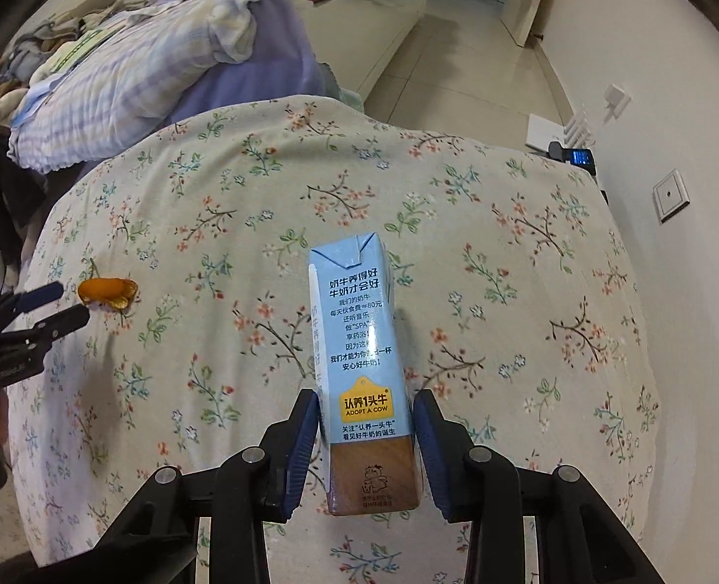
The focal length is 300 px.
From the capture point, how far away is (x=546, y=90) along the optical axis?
0.937m

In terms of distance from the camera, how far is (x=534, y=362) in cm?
18.0

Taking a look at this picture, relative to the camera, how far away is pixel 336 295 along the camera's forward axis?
0.124 meters

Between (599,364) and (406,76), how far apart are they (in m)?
1.074

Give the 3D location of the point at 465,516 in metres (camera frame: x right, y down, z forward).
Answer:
(0.026, 0.054, 0.056)

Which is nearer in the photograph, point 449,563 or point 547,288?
point 449,563

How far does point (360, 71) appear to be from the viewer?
2.278ft

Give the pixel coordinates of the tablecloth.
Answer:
[513,280]

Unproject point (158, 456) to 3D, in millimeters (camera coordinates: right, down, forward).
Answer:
(-143, 110, 155)

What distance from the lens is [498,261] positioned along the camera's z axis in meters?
0.207

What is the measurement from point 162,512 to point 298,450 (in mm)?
45

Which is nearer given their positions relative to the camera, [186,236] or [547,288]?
[547,288]

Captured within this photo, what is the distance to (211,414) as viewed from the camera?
168 millimetres

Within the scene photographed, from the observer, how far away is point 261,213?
0.223 m

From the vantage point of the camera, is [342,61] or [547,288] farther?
[342,61]

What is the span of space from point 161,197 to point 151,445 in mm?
213

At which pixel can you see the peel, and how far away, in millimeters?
(108, 293), 185 millimeters

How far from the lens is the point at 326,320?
0.398 ft

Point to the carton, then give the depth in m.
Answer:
[360, 349], 0.112 m

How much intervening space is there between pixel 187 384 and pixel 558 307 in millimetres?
269
